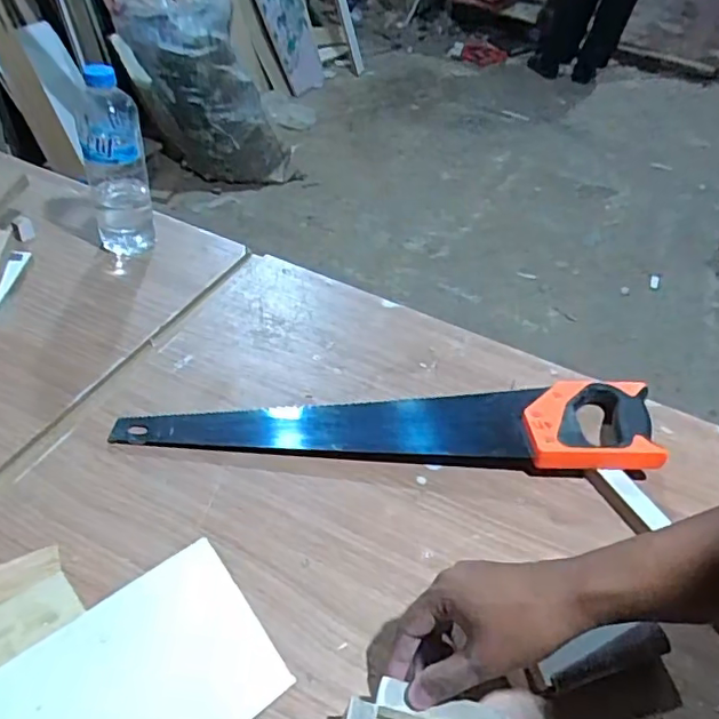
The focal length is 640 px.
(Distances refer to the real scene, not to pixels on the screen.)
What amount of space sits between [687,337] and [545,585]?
1930mm

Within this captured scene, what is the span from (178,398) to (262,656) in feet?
0.924

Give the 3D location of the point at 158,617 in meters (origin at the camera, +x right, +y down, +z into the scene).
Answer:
(-0.137, 0.176, 0.427)

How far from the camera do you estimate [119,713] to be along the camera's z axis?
0.394 metres

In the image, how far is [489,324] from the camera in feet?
6.710

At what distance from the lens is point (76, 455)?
0.570m

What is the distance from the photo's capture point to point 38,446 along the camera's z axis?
573 millimetres

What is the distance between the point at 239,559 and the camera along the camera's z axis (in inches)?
20.22

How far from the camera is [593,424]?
2.207ft

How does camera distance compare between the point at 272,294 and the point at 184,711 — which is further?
the point at 272,294

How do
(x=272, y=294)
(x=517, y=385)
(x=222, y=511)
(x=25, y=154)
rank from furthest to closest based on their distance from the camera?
(x=25, y=154)
(x=272, y=294)
(x=517, y=385)
(x=222, y=511)

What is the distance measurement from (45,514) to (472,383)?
430mm

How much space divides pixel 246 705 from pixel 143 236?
0.585 metres

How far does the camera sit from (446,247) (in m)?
2.339

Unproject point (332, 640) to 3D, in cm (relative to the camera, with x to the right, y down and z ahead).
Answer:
(-2.1, 21.1, 47.3)

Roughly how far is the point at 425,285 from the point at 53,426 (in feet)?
5.469

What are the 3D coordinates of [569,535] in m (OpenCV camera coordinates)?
(0.184, 0.154, 0.556)

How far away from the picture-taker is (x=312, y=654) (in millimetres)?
464

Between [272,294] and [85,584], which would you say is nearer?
[85,584]

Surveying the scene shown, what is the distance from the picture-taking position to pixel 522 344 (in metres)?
2.057

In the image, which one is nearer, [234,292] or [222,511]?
[222,511]

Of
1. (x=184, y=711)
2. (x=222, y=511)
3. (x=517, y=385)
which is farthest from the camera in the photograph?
(x=517, y=385)

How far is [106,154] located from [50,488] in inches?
14.80
